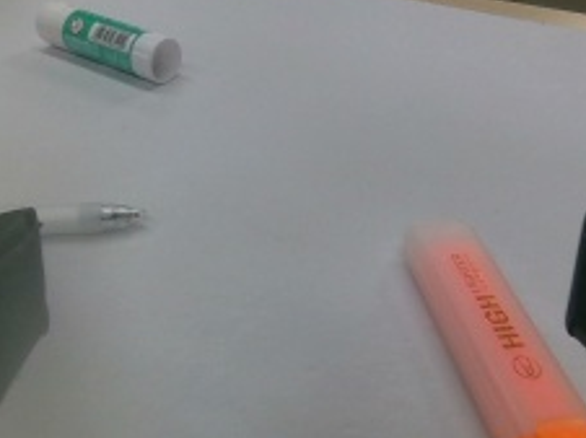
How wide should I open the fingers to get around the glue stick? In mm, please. 26
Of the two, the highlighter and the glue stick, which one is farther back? glue stick
